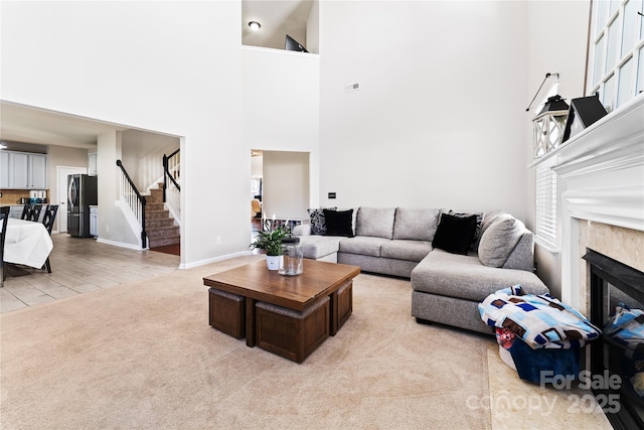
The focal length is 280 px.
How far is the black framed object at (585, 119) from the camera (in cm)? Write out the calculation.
Edges: (561, 142), (607, 112)
Real size ~ 28.4 cm
Size in the image = sqrt((607 - 561)**2 + (142 - 112)**2) = 55 px
Distance = focal length * real size / size in the image = 280 * 28.4 / 55 = 144.6 cm
